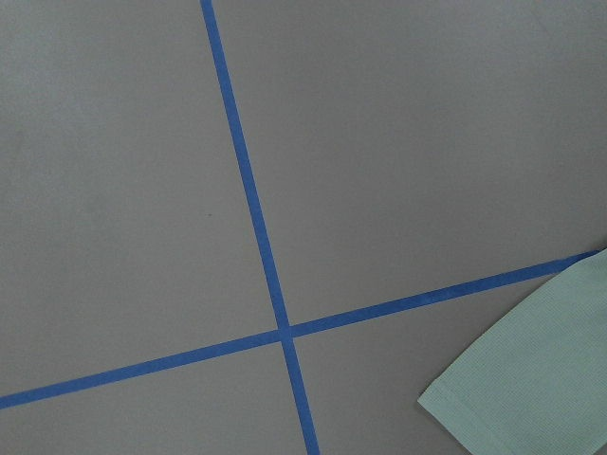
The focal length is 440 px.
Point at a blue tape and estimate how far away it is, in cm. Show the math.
Location: (551, 267)
Opposite edges: (291, 332), (577, 261)
Size in pixels = sqrt((577 - 291)^2 + (332 - 261)^2) = 295 px
True size ≈ 24.0 cm
Distance from the camera = focal length * true size / size in pixels = 440 * 24.0 / 295 = 35.8 cm
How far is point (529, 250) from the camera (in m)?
0.36
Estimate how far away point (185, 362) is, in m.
0.37
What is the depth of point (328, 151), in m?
0.38
